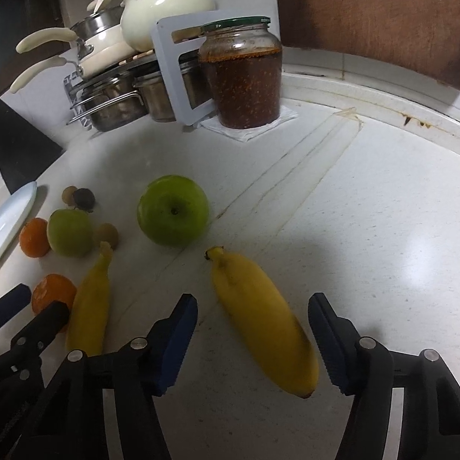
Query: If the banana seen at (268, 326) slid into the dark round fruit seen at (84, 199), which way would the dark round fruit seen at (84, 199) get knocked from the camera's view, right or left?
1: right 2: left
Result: 2: left
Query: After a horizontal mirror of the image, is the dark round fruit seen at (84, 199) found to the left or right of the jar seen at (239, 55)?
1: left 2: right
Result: 2: right
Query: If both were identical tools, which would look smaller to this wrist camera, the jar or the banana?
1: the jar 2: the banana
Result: 1: the jar
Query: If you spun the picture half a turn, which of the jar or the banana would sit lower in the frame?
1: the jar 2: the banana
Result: 1: the jar
